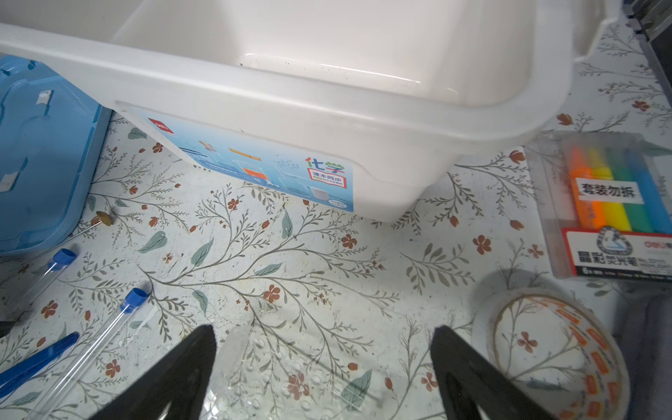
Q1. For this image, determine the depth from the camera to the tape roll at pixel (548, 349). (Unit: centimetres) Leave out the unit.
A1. 19.2

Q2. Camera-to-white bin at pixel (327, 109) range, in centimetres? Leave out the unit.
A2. 8.9

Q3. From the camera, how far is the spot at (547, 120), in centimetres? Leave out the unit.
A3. 7.6

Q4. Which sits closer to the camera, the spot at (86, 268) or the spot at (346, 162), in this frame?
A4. spot at (346, 162)

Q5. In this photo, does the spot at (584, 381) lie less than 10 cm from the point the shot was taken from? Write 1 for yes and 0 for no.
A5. 0

